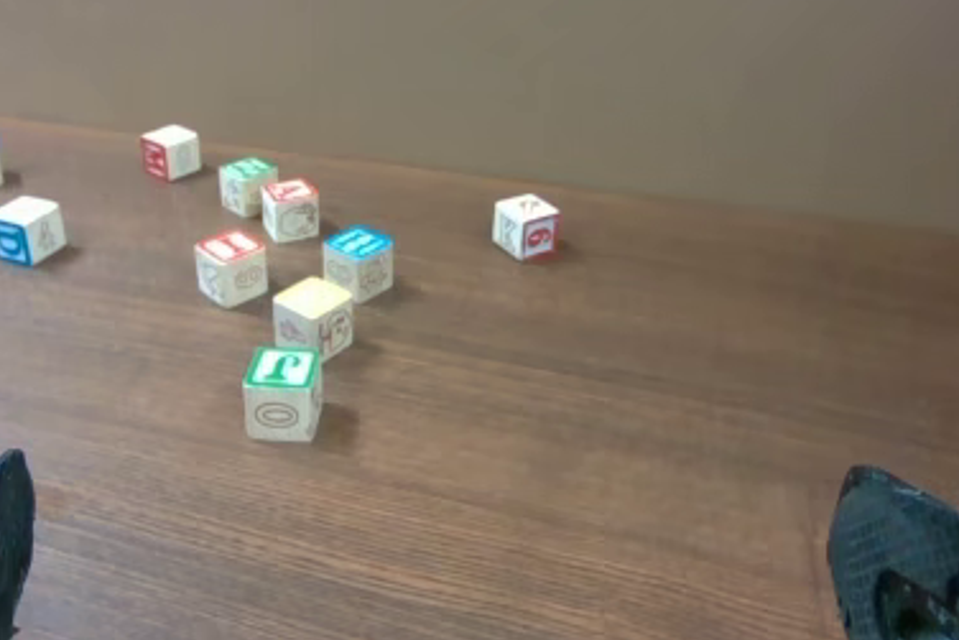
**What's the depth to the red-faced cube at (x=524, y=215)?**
51.8 centimeters

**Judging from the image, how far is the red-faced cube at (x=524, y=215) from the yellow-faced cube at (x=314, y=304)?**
16.0 centimeters

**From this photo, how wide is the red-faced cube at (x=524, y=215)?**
4.0 centimeters

